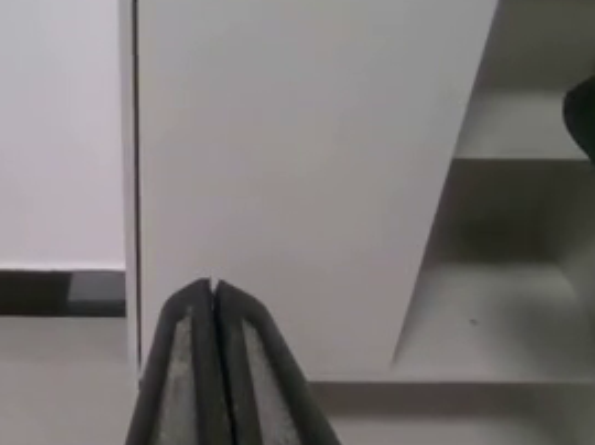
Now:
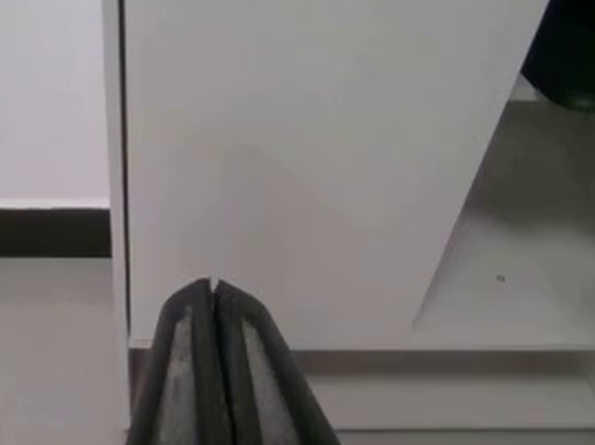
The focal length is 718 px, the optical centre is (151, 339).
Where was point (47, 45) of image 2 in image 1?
[71, 126]
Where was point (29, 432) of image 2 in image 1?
out of view
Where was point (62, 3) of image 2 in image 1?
[85, 91]
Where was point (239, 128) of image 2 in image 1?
[233, 176]
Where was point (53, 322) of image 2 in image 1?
[71, 372]
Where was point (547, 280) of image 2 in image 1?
[515, 324]
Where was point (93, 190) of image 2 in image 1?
[110, 253]
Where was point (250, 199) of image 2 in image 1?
[244, 238]
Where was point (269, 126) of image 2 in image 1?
[258, 174]
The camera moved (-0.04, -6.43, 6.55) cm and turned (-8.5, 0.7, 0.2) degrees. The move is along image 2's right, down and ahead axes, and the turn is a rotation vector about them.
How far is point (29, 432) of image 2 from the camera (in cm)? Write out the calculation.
In image 1: out of view, so can't triangulate
Depth by eye ≈ 65.2 cm
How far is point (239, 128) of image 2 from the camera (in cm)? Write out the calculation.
In image 1: (233, 176)
Lens distortion: small
Corrected for the turn = (233, 176) rotated by (8.5, -0.7, -0.2) degrees = (227, 59)
Parallax in y = 59 - 128 = -69 px
Pixels from centre = 59 - 339 = -280 px
Depth = (focal length · move down - pixels from centre · move ahead) / parallax = (718 · (-6.43) - (-280) · 6.55) / (-69) = (-4616.74 - (-1834)) / (-69) = -2782.74 / (-69) = 40.3 cm
